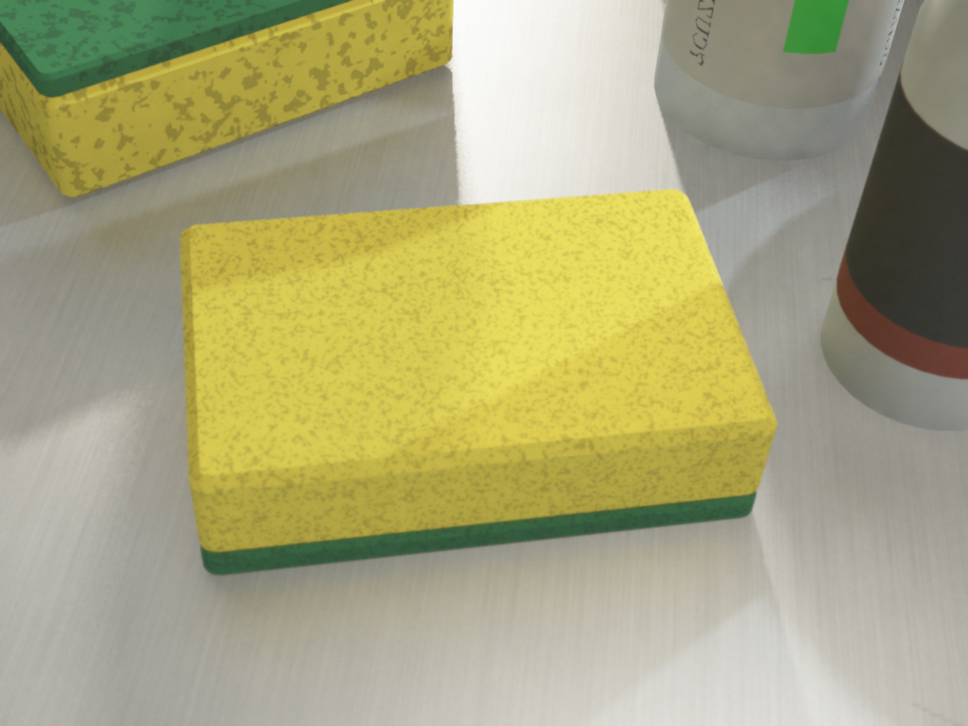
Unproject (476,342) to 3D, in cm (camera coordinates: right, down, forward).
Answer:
(-0.1, -0.4, 25.6)

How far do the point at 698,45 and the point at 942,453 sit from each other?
108 millimetres

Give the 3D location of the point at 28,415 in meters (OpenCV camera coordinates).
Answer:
(-0.086, 0.010, 0.274)

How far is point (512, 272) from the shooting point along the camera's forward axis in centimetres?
26.8

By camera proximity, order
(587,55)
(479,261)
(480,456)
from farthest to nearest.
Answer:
(587,55) > (479,261) > (480,456)

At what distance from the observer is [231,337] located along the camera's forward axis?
0.254 m

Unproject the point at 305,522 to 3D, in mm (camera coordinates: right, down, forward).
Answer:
(-30, 27, 243)

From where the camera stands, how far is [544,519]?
255 mm

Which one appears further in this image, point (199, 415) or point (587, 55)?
point (587, 55)

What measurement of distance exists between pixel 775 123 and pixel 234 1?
124 mm

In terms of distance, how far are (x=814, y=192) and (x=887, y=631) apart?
0.384 feet

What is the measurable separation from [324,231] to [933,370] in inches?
4.62

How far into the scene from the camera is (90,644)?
24.1 centimetres

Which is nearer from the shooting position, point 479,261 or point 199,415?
point 199,415

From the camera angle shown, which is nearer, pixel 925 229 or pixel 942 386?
pixel 925 229

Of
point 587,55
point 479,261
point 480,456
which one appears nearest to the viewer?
point 480,456

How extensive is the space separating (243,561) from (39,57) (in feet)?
0.388

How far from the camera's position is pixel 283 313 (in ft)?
0.848

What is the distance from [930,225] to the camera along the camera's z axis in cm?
25.0

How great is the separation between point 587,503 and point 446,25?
0.143 m

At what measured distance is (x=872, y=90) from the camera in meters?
0.335

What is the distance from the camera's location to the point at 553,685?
0.785ft

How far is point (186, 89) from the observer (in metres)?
0.312
